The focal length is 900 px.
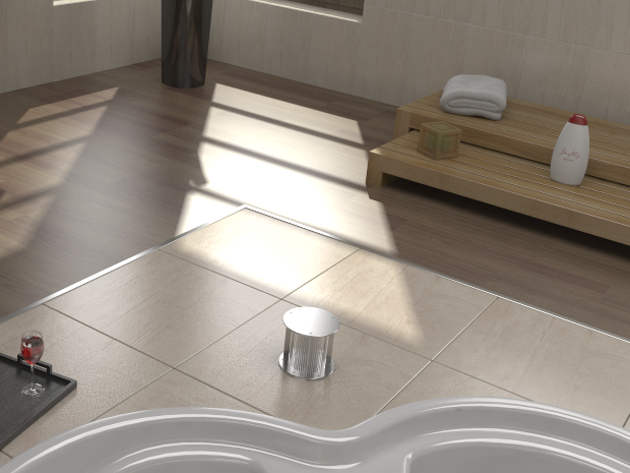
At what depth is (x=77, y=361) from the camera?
2319mm

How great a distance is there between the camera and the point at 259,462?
2.12m

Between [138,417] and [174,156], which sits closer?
[138,417]

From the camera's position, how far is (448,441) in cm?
228

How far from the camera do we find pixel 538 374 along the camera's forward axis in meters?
2.51

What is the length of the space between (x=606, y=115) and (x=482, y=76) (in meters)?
0.60

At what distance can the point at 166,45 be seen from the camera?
4669 mm

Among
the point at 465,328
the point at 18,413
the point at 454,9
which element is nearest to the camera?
the point at 18,413

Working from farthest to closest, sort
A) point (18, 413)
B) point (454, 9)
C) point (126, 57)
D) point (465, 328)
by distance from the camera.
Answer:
point (126, 57)
point (454, 9)
point (465, 328)
point (18, 413)

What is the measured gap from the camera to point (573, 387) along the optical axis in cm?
248

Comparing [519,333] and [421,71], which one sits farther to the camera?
[421,71]

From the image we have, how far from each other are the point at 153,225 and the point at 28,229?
1.39 ft

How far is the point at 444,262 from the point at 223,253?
75 cm

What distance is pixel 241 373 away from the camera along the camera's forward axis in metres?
2.35

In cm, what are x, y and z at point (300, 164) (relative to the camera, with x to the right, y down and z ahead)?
(-6, -31, 384)

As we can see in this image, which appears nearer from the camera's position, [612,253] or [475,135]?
[612,253]

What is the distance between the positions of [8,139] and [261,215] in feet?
4.07

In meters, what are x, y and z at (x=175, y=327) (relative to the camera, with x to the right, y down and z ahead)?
(-0.39, 0.25, 2.53)

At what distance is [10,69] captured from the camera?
14.2 feet

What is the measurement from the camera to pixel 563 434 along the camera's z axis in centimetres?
233

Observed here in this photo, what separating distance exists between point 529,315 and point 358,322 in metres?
0.55

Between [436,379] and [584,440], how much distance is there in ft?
1.27

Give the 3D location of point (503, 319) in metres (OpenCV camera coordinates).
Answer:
(0.57, 0.25, 2.77)
